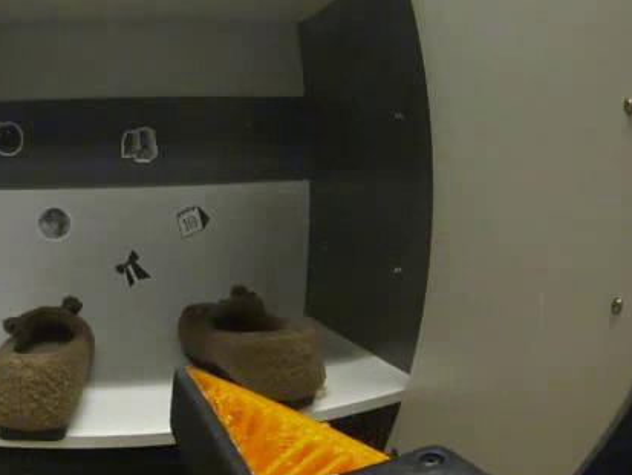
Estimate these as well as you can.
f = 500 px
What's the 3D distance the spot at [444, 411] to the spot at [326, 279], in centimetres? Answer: approx 28.9 cm
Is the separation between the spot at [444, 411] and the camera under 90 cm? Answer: Yes.
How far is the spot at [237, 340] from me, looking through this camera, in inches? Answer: The camera is 17.8 in from the spot at [237, 340].
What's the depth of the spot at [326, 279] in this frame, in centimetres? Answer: About 65.9 cm from the camera.
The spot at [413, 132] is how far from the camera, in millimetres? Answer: About 475 mm from the camera.
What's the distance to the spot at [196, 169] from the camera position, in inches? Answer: 24.4 in from the camera.
